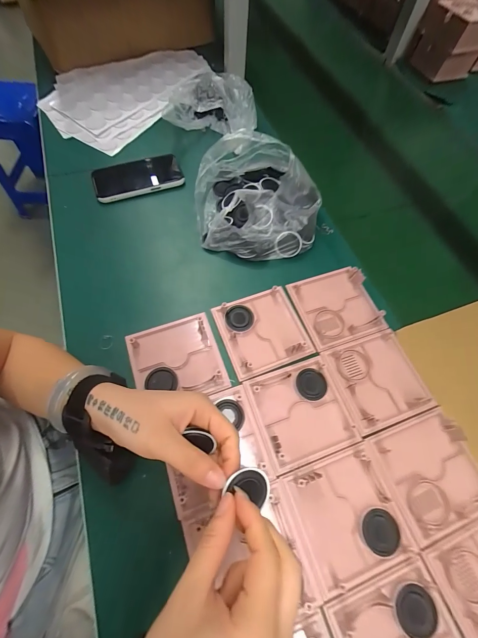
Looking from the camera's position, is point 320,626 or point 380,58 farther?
point 380,58

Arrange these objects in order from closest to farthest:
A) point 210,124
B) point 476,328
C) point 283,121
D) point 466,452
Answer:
point 466,452, point 476,328, point 210,124, point 283,121

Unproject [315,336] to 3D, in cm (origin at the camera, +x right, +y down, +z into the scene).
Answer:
(10.2, 2.4, 38.3)

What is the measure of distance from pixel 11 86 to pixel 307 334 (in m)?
1.523

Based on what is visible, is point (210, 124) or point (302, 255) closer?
point (302, 255)

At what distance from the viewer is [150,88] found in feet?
2.071

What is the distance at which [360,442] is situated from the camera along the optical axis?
0.327 m

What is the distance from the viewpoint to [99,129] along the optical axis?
0.545 metres

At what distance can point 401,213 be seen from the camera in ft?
1.675

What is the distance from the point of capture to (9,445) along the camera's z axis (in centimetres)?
32.4

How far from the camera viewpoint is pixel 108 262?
45.5 cm

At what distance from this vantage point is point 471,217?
22.49 inches

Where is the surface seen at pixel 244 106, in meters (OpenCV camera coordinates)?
(0.011, -0.411, 0.556)

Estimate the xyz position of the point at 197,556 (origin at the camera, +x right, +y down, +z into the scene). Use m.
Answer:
(-0.026, 0.148, 0.178)

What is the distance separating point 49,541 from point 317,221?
567mm

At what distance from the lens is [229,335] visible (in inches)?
14.81

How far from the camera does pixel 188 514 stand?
291 millimetres

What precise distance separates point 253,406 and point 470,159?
1512 mm

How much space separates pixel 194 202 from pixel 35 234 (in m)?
1.452

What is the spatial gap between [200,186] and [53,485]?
1.554 ft

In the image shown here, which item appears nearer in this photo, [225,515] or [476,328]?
[225,515]

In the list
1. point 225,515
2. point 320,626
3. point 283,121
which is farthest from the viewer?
point 283,121

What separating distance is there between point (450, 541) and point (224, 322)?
33.4 centimetres
